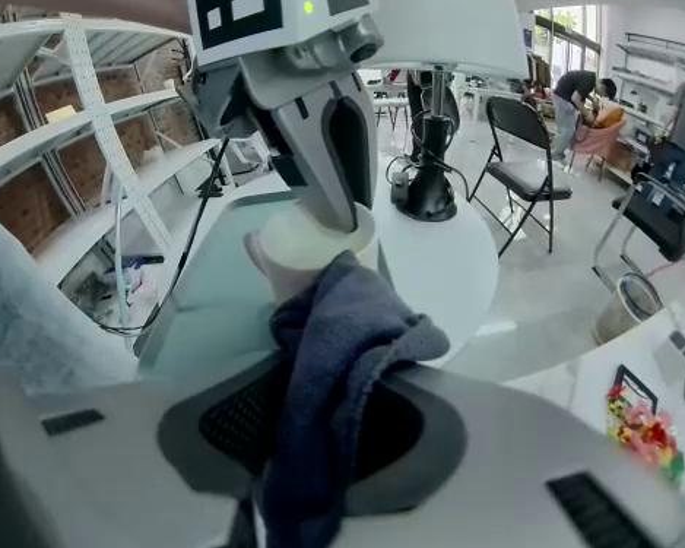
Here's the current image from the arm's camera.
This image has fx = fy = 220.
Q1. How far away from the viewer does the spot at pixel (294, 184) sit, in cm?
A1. I'd estimate 13.2 cm.

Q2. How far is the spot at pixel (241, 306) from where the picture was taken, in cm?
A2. That's 21.1 cm.

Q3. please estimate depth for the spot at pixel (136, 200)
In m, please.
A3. That's 0.719 m.

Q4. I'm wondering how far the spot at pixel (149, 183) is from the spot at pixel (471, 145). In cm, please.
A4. I get 347.8 cm.

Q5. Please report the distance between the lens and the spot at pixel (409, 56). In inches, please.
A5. Roughly 5.3 in.

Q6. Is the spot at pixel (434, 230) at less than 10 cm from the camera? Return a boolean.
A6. false

